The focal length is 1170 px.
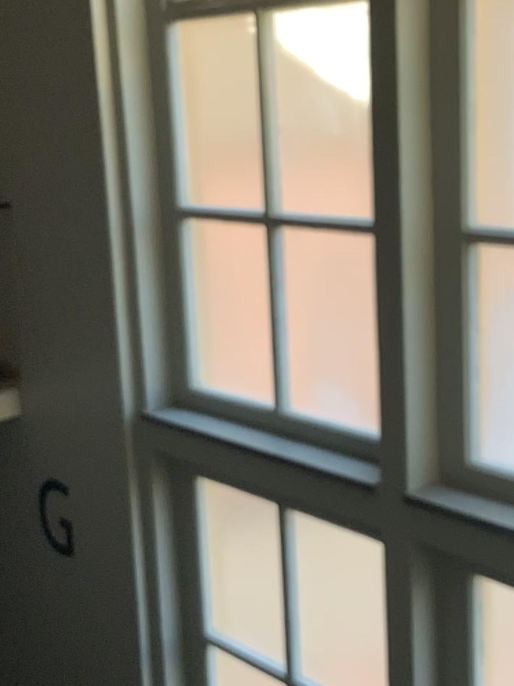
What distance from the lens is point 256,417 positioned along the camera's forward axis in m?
4.86

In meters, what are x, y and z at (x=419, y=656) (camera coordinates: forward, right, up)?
(4.37, 0.61, -1.17)

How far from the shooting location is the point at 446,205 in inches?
156

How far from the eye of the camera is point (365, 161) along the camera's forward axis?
13.7ft

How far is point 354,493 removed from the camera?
4.44 meters

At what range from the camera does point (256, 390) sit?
486 centimetres

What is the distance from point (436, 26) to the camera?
381 cm

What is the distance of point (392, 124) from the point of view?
12.9 ft

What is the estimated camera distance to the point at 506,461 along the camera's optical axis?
164 inches

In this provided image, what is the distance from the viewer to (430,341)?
4055 mm
